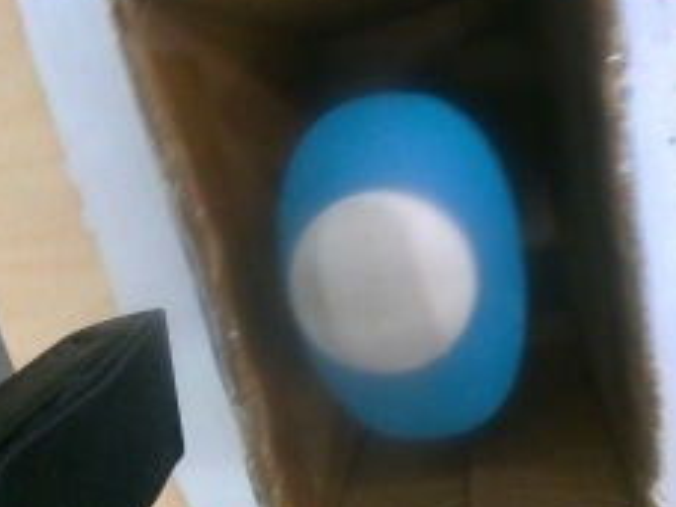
The blurred bottle at (404, 268) is at a depth of 108 millimetres.
Along the camera's viewing axis, the surface at (612, 339) is 160 millimetres out.
The actual distance between the surface at (105, 87) and the blurred bottle at (404, 268) is close to 266 millimetres.
In camera coordinates, the surface at (244, 297) has a depth of 166 millimetres.
Measured from the camera, the closer of the surface at (383, 256) and the surface at (200, 425) is the surface at (383, 256).
Relative to the camera, the surface at (105, 87) sits at a depth of 330 millimetres.
